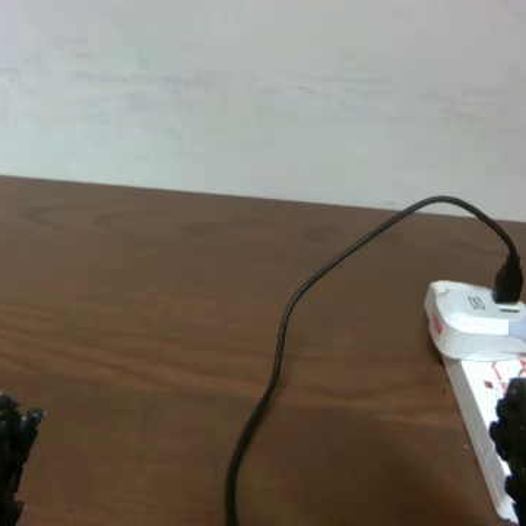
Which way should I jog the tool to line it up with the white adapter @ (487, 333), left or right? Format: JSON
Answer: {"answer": "right"}
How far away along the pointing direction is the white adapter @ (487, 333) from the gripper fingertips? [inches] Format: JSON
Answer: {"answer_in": 7.7}
